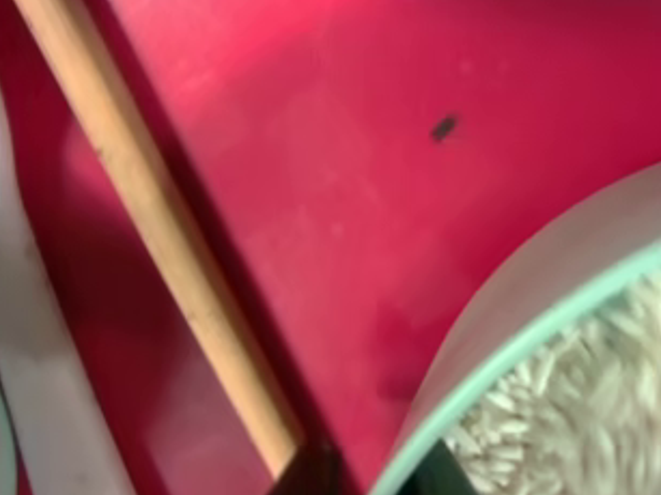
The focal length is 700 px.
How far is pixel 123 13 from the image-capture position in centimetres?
9.3

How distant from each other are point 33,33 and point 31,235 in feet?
0.099

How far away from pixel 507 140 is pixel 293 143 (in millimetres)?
29

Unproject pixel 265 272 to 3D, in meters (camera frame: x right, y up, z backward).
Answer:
(-0.009, -0.004, -0.104)

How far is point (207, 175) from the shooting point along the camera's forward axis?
0.100 m

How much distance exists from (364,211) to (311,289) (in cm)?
1.5

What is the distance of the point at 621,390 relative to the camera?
0.098 meters

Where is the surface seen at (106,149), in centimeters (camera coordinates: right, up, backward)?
(-3.0, 1.3, -9.4)

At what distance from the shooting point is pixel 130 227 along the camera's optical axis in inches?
4.13

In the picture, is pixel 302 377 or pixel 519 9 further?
pixel 302 377

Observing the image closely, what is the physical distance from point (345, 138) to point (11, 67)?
47mm

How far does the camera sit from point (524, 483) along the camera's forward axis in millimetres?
105

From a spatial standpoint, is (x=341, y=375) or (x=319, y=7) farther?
(x=341, y=375)

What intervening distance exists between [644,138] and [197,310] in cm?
6.6

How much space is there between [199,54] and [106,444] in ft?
0.214

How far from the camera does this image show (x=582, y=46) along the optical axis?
8.4 cm

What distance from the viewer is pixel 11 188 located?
0.332ft

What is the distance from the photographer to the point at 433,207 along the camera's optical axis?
9.6cm

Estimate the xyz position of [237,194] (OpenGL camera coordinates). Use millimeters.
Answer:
(-13, 8, -100)

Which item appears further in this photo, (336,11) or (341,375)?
(341,375)

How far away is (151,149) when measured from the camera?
9.6cm
